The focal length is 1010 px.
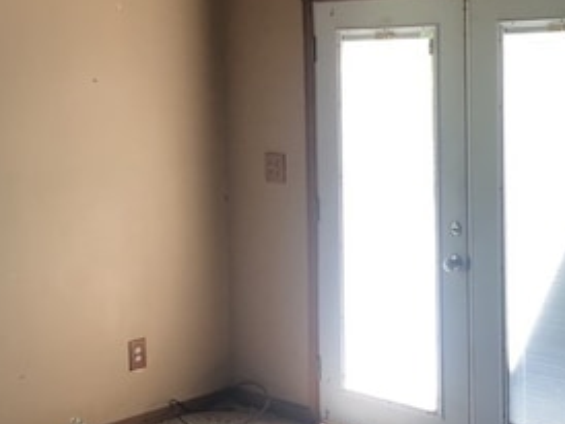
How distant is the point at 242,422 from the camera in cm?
469

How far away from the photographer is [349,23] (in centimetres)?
420

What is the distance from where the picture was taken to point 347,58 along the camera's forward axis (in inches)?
167

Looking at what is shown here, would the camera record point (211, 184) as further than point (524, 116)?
Yes

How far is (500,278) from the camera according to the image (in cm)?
378

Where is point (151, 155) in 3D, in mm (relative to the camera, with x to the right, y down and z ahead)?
(-574, -257, 4599)

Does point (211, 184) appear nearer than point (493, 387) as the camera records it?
No

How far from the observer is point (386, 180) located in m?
4.17

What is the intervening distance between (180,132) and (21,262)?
92cm

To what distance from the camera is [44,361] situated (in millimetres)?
4337

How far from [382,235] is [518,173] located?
75 centimetres

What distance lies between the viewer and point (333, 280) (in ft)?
14.6

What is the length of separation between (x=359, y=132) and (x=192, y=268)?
1.10 metres

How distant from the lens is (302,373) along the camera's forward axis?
15.2ft

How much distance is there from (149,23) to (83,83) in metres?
0.42

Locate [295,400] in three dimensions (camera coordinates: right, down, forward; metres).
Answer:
(0.07, 0.85, 4.69)

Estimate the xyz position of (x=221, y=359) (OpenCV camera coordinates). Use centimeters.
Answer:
(-28, 69, 496)

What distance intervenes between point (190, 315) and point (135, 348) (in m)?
0.32

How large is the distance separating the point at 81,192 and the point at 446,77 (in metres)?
1.61

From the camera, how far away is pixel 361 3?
13.6 ft
